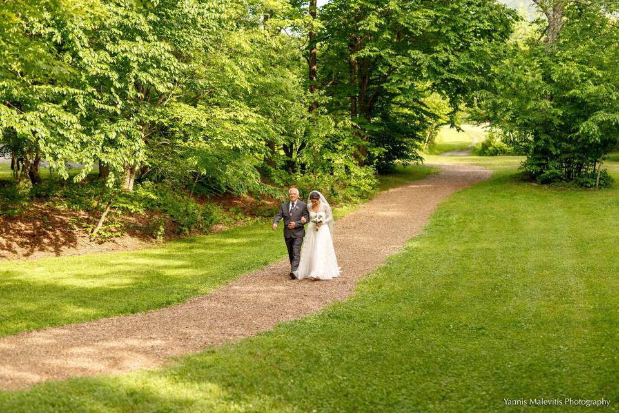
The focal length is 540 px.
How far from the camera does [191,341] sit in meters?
7.79

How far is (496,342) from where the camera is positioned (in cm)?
783

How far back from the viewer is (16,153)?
16.8m

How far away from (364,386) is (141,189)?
41.4ft

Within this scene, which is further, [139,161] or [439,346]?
[139,161]

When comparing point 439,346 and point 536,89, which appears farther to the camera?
point 536,89

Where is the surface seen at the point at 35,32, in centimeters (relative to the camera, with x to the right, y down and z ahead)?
(-604, -382, 1180)

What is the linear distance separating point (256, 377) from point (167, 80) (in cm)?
1056

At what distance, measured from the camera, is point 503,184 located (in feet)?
87.6

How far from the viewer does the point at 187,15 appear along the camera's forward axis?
1469 centimetres

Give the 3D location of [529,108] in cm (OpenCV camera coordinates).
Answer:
(937, -420, 2289)

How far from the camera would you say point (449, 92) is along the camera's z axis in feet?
82.3

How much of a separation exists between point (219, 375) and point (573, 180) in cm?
2243

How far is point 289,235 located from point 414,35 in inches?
714

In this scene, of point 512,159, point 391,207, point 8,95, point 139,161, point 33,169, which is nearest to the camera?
point 8,95

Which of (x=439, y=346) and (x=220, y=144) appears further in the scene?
(x=220, y=144)

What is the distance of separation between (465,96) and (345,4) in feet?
23.7

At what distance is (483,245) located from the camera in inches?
601

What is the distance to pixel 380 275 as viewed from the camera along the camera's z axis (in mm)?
12359

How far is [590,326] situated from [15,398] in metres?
7.97

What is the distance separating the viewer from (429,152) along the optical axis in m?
58.2

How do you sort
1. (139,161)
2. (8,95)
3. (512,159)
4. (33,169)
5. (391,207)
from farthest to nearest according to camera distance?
1. (512,159)
2. (391,207)
3. (33,169)
4. (139,161)
5. (8,95)

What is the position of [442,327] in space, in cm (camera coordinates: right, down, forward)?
(211, 192, 852)
